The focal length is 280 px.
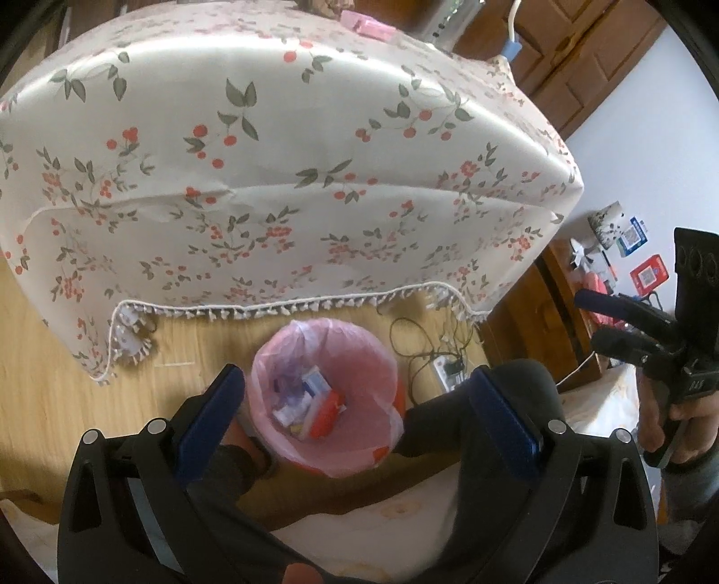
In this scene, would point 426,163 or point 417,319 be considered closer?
point 426,163

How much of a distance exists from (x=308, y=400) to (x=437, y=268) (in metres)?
0.471

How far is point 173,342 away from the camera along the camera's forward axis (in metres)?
0.651

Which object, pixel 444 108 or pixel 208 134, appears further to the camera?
pixel 444 108

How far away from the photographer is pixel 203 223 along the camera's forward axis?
249 millimetres

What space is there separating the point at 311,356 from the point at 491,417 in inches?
22.55

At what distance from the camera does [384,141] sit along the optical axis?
0.212 metres

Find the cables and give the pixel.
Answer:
(431,354)

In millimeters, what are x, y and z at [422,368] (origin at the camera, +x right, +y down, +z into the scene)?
(226, 255, 906)

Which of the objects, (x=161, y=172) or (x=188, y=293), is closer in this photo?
(x=161, y=172)

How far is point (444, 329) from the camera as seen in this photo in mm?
1017

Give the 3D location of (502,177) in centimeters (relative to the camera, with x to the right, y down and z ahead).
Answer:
(17.7, -14.1, 27.9)

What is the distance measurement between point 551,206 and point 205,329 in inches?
34.22

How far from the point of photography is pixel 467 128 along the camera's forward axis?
0.675ft

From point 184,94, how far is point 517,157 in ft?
1.067

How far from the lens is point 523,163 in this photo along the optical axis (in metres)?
0.257

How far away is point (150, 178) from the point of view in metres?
0.172

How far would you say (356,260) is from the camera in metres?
0.401
